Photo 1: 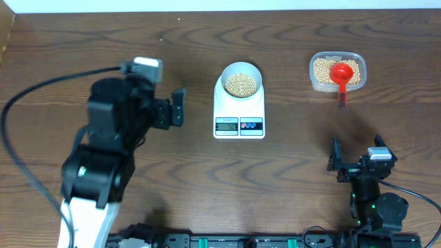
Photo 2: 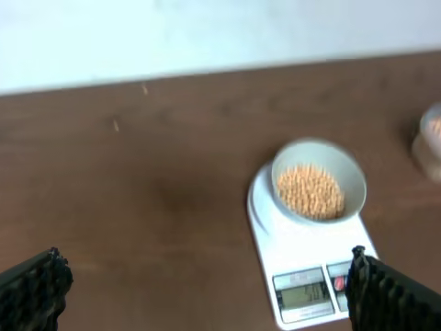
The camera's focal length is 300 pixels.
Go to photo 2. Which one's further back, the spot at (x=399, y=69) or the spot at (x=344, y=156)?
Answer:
The spot at (x=399, y=69).
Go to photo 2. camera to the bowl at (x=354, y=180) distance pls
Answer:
About 39.9cm.
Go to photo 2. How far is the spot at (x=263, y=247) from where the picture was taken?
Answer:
About 39.2cm.
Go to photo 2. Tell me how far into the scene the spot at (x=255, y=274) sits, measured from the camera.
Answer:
About 39.7cm.
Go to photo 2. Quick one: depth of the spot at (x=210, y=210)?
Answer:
About 44.3cm.
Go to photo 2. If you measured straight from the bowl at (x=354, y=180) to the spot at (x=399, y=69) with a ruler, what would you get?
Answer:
About 38.8cm.
